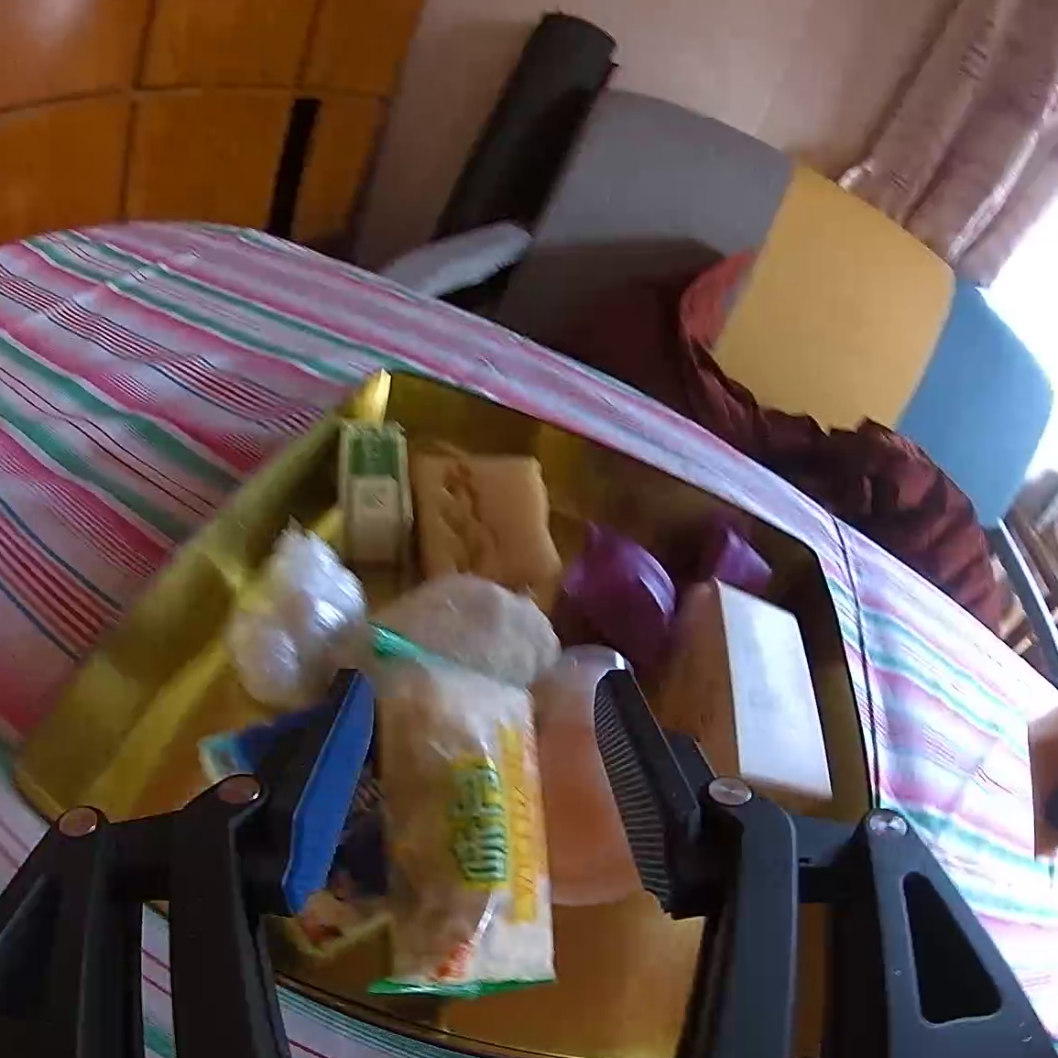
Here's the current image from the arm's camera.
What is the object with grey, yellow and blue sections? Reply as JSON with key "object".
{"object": "sofa or seat back"}
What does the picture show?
A two-fingered gripper reaches over a gold box of assorted packets and other items on a table with a striped cloth, with a multicoloured seat behind it.
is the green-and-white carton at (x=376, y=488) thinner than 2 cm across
no
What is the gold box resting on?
The gold box is resting on a table covered with a striped cloth.
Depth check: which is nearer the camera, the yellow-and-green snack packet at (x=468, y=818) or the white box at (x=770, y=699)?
the yellow-and-green snack packet
